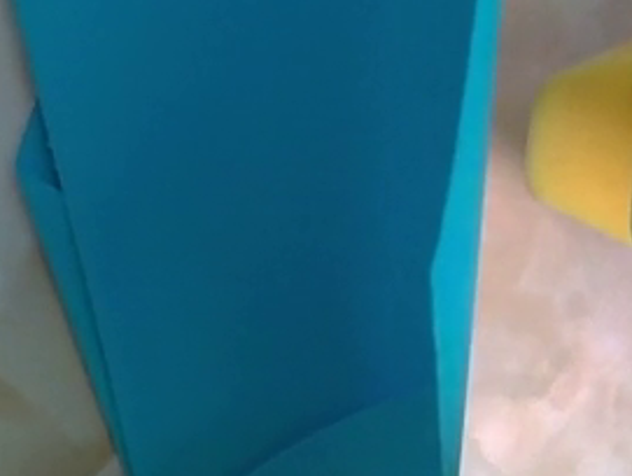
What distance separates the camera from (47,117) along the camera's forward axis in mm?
97

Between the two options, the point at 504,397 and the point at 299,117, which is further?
the point at 504,397

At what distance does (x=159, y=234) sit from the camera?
4.10 inches

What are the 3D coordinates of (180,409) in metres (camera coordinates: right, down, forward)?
(-0.015, 0.019, 0.106)

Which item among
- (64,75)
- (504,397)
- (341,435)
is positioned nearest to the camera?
(64,75)

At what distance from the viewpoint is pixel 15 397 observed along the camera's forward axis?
97 mm

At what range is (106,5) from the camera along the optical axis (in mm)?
100

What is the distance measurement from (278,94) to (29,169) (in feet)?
0.100

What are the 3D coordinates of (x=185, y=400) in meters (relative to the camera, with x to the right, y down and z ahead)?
(-0.014, 0.018, 0.106)

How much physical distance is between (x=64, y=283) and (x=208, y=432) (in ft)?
0.079

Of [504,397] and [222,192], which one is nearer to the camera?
[222,192]

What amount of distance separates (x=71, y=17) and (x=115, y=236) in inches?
0.91

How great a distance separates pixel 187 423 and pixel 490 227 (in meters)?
0.055

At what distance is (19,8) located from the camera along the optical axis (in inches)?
3.75

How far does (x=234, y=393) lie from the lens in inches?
4.32

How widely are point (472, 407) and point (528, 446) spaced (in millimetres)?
15

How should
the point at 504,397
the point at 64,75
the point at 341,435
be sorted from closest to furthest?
the point at 64,75 → the point at 341,435 → the point at 504,397

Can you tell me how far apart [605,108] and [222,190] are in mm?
44

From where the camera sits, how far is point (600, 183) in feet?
0.333

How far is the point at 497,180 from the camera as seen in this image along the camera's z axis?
137 mm

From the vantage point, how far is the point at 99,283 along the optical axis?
10.0cm

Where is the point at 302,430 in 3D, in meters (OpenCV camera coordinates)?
(-0.001, 0.024, 0.116)
